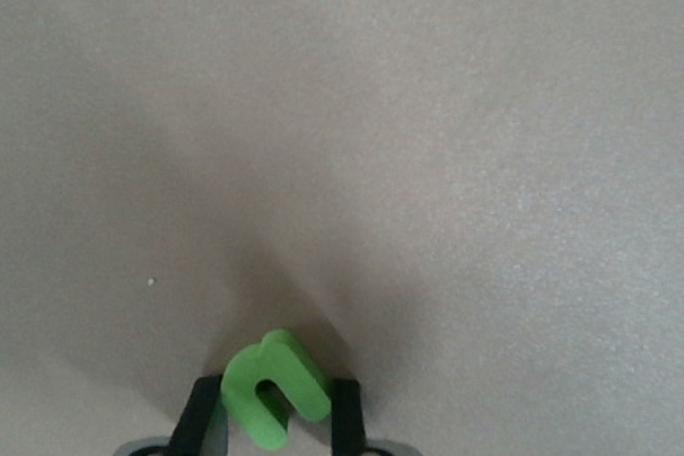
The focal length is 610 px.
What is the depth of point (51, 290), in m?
0.150
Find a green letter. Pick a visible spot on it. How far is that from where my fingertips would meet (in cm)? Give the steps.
Where the fingertips would meet: at (276, 438), depth: about 16.4 cm
Green letter: at (277, 378), depth: about 14.3 cm
Forward = object depth - fingertip depth = 14.3 - 16.4 = -2.1 cm
Right of the fingertips: about 0.2 cm
Down from the fingertips: about -2.2 cm
Total distance = sqrt(forward^2 + right^2 + down^2) = sqrt((-2.1)^2 + 0.2^2 + (-2.2)^2) = 3.0 cm
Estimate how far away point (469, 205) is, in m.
0.143
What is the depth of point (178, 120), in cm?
14.0
